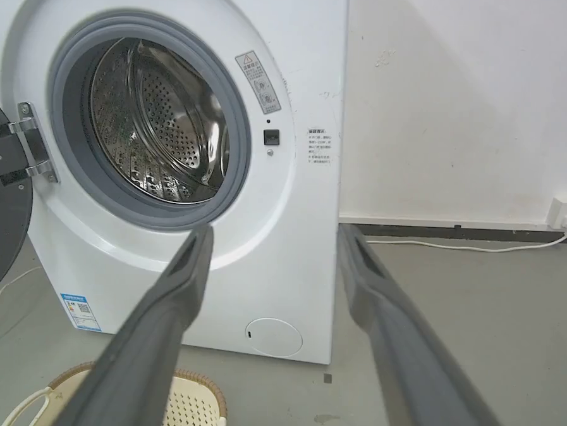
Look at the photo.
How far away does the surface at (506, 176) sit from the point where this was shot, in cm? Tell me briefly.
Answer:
Around 91.4 cm.
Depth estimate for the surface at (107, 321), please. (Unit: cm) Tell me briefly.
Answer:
66.7 cm.
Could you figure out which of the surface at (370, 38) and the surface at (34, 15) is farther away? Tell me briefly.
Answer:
The surface at (370, 38) is further.
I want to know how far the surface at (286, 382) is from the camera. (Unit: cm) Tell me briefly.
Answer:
61.8 cm or so.
